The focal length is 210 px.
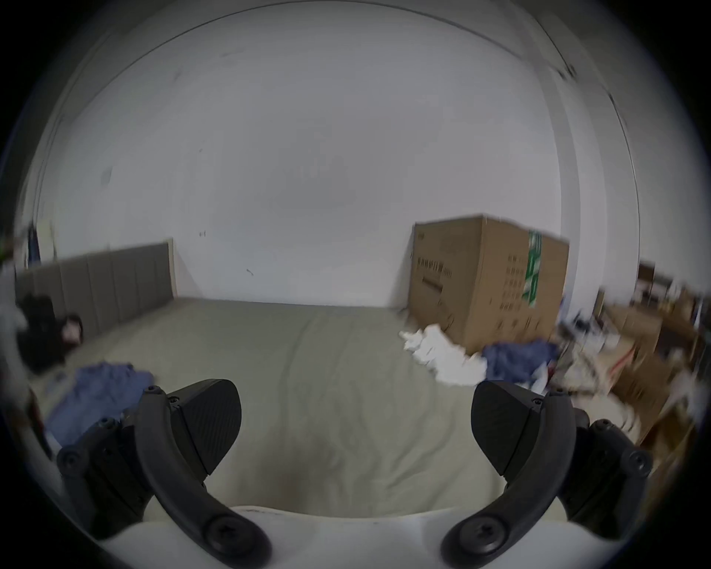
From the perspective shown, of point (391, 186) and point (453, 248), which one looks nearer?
point (453, 248)

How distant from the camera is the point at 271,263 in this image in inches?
43.68

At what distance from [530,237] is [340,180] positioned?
0.935m

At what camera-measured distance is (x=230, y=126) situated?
0.888 metres

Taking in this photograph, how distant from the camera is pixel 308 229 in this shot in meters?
1.091

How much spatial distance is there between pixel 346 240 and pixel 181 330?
0.920 meters

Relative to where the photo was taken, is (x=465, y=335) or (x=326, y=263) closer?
(x=465, y=335)

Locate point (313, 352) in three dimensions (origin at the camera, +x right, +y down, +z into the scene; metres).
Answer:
(-0.138, 0.221, 0.658)

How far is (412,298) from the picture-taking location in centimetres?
107.6

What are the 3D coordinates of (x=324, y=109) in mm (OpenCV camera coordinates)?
(-180, -1017, 933)

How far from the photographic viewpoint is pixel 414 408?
0.423m

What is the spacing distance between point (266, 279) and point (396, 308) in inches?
30.08

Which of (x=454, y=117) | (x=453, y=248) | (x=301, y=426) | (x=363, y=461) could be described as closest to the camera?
(x=363, y=461)

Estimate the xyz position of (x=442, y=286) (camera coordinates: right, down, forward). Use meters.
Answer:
(0.333, 0.003, 0.763)

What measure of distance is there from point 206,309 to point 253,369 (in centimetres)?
65.8

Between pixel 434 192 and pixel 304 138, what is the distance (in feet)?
2.649

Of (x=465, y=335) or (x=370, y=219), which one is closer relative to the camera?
(x=465, y=335)

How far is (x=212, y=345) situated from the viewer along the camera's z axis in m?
0.611

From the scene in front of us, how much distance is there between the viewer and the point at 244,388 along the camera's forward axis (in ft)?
1.459

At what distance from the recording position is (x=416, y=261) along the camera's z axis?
3.445ft

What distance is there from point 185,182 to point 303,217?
84.1cm

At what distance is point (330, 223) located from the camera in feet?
3.596

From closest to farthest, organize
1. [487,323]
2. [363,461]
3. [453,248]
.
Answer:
[363,461]
[487,323]
[453,248]
